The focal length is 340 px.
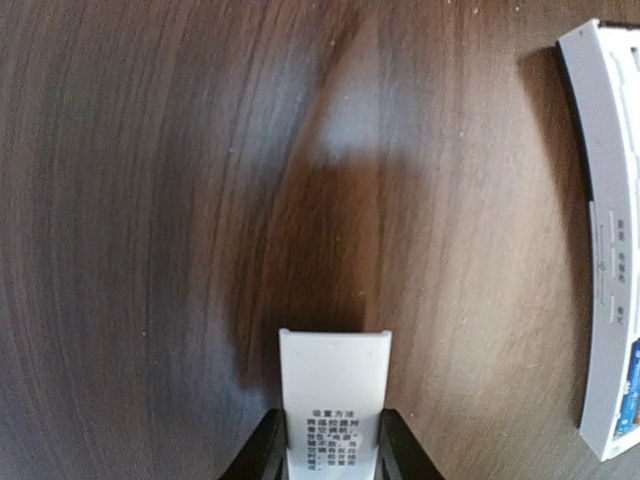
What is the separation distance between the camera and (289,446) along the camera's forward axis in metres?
0.091

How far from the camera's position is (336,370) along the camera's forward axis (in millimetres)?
85

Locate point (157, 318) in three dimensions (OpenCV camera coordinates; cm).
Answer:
(-5.7, 2.3, 10.1)

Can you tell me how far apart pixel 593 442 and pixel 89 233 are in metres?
0.207

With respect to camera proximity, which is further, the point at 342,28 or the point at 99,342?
the point at 99,342

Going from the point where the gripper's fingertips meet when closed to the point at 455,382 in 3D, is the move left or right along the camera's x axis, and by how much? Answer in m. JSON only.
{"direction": "right", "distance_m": 0.041}

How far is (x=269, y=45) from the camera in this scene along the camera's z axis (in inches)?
3.21

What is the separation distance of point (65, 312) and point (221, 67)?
0.355 ft

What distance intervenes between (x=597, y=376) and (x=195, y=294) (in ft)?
0.475

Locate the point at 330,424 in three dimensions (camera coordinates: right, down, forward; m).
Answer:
(0.001, 0.051, 0.089)

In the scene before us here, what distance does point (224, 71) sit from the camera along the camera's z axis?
0.274 feet

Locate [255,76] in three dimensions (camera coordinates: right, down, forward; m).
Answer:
(-0.020, -0.048, 0.084)

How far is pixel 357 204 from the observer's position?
9.0 cm

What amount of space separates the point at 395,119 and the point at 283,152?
3.2 cm

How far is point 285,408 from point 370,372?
27 mm

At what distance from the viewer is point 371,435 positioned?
0.089 m

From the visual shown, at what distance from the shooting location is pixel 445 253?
9.2 cm

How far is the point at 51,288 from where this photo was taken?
102 mm

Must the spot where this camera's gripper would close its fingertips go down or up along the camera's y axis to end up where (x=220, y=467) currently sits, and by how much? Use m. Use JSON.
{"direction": "down", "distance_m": 0.038}

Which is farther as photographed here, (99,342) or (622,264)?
(99,342)

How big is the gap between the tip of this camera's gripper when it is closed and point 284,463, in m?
0.023

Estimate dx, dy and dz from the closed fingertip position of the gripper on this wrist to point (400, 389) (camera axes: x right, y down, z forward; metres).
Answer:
(0.022, -0.007, 0.009)

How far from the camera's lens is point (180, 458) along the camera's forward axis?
116 mm

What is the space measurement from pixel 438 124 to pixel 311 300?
0.201ft

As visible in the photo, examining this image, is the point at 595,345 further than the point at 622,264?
Yes
